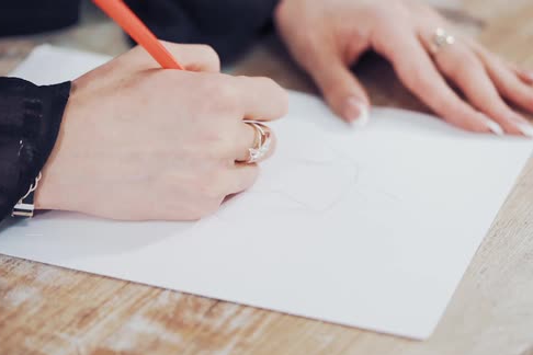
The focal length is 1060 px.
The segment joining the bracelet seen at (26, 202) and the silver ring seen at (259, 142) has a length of 101 millimeters.
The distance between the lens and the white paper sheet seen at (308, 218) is 449 millimeters.
